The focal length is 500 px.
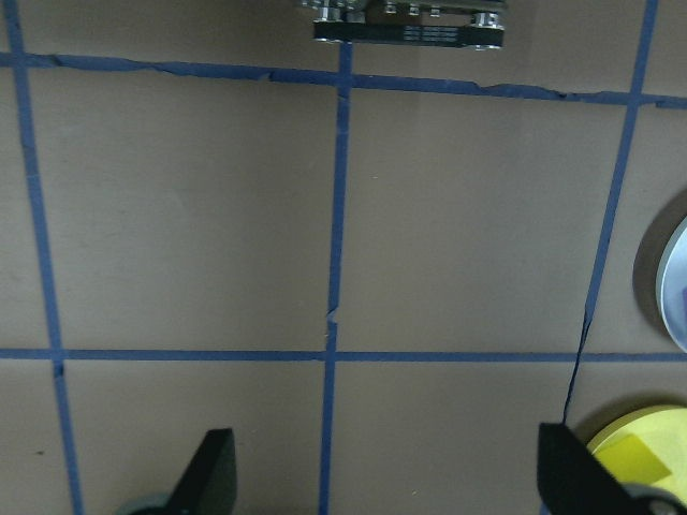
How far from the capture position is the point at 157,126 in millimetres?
382

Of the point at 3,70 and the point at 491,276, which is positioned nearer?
the point at 3,70

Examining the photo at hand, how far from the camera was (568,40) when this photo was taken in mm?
388

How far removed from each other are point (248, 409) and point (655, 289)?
0.397m

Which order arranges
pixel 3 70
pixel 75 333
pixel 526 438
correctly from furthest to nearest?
pixel 526 438 → pixel 75 333 → pixel 3 70

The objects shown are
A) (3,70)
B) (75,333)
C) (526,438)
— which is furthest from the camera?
(526,438)

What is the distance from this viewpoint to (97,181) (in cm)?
39.1

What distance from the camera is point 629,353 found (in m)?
0.483

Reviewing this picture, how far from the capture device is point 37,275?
1.343ft

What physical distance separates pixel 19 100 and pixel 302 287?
0.258 m

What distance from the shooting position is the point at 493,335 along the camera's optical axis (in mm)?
463

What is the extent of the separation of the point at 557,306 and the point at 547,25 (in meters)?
0.241

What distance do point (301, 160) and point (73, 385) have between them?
287mm

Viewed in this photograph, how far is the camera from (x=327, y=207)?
0.414m

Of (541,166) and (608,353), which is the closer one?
(541,166)

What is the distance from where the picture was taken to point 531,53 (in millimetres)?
389

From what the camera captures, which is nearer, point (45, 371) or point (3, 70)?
point (3, 70)

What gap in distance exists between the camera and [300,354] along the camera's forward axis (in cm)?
45.3

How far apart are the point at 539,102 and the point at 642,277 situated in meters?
0.194

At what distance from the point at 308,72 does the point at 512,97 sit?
16.4cm

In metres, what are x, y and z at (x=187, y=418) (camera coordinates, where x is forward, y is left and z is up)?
(0.463, 0.150, -0.152)

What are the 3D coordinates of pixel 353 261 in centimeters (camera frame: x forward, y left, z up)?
(43.0, -0.5, -0.4)

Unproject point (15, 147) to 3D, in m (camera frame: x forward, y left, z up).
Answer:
(0.378, 0.254, 0.084)
